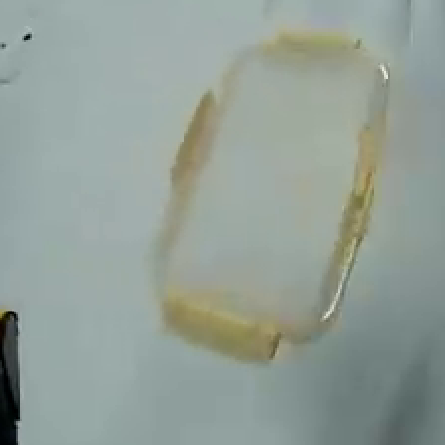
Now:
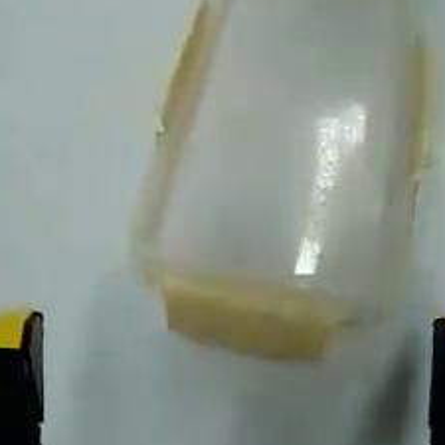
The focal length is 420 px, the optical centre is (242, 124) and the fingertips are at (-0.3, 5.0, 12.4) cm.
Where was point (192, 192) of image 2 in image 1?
[194, 236]
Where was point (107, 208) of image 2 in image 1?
[133, 247]
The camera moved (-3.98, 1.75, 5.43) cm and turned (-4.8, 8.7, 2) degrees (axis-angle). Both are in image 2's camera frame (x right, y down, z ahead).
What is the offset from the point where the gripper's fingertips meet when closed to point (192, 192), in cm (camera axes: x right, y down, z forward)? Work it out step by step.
Match in image 1: (194, 236)
Lens distortion: small
Without the rotation = (194, 236) rotated by (4.8, -8.7, -2) degrees = (133, 204)
Disparity in x = 133 - 192 = -59 px
Pixels from centre = 133 - 242 = -109 px
Depth = (focal length × move right - pixels from centre × move ahead) / disparity = (420 × (-3.98) - (-109) × 5.43) / (-59) = (-1671.6 - (-591.87)) / (-59) = -1079.73 / (-59) = 18.3 cm
Right of the camera = (x - centre x) × depth / focal length = (192 - 242) × 18.3 / 420 = -2.2 cm
Down from the camera = (y - centre y) × depth / focal length = (192 - 124) × 18.3 / 420 = 3.0 cm
From the fingertips = (right, down, depth) - fingertips = (-2.2, 3.0, 18.3) - (-0.3, 5.0, 12.4) = (-1.9, -2.0, 5.9) cm
If I closed now, would that point be between the fingertips? no
